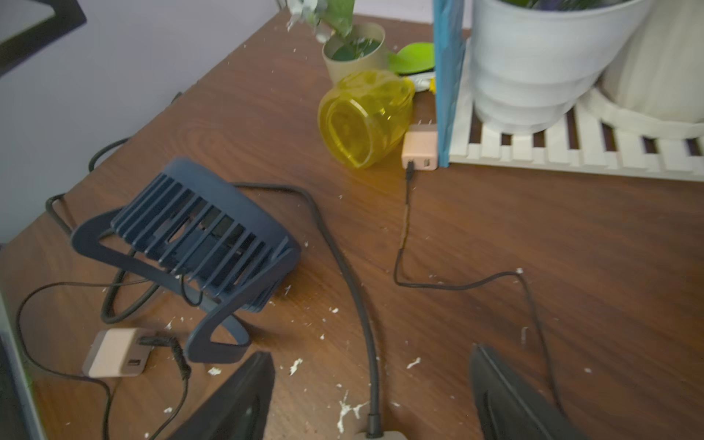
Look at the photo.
distance camera to the spot at (383,375) ... 207 millimetres
3D distance between the spot at (461,345) and the spot at (268,253) ... 171 millimetres
deeper of the spot at (161,141) and the spot at (268,253) ... the spot at (161,141)
the spot at (421,219) distance from viewpoint ... 261 millimetres
more distant: the spot at (378,84) or the spot at (461,345) ... the spot at (378,84)
